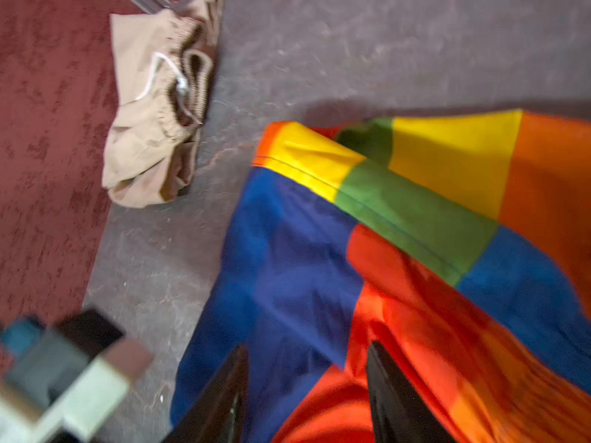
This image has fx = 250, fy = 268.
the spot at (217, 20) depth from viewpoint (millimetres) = 369
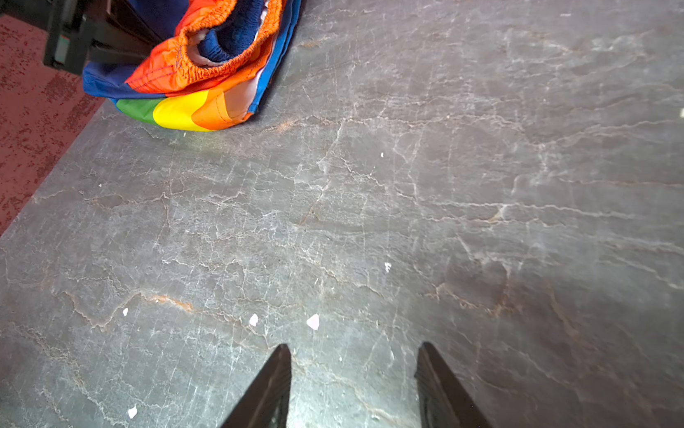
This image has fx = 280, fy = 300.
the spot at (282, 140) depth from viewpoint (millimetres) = 259
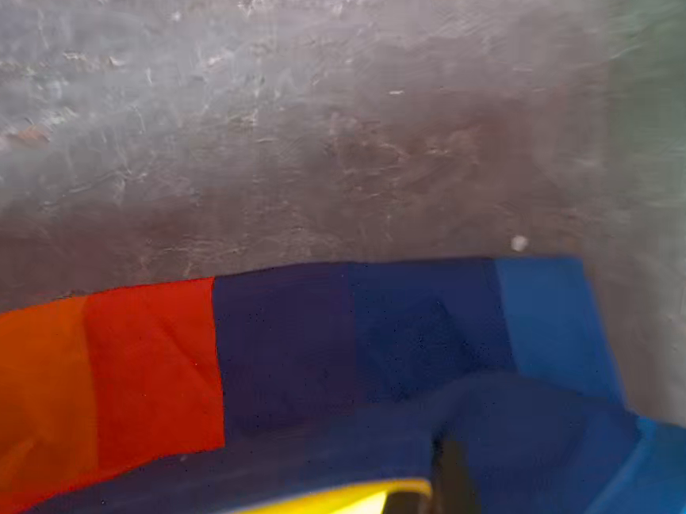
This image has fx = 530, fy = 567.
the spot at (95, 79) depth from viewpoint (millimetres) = 335
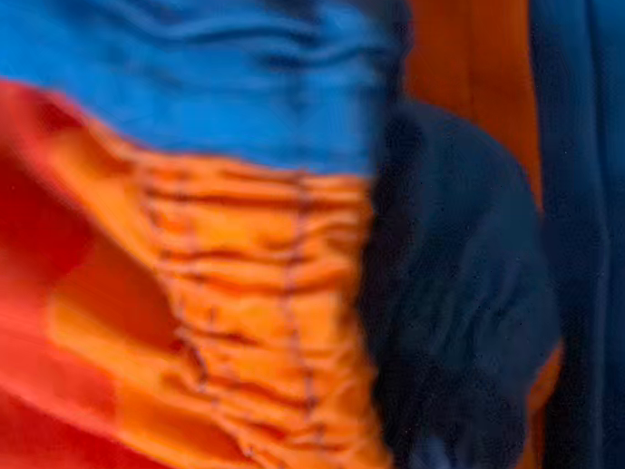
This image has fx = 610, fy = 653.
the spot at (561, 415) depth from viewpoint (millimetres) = 93
